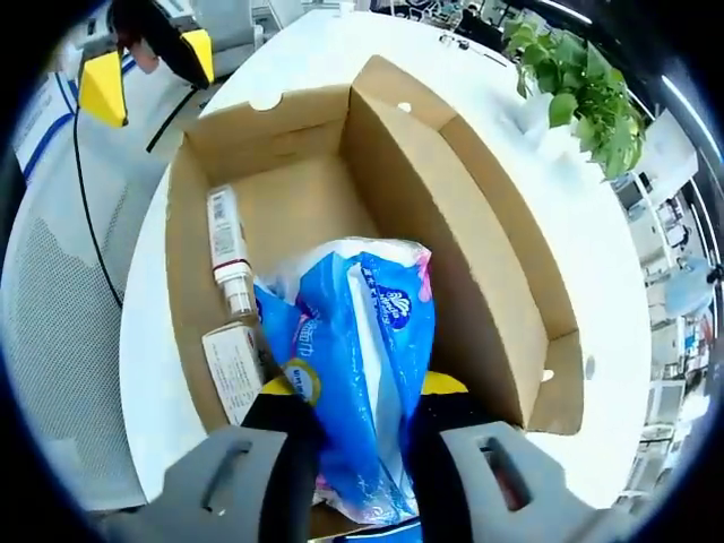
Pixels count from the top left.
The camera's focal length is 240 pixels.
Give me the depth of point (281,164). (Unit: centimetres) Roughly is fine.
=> ~22 cm
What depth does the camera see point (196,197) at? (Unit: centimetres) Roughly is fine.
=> ~15 cm
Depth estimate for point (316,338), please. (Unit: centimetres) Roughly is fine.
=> ~8 cm
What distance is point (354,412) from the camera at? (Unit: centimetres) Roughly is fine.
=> ~6 cm
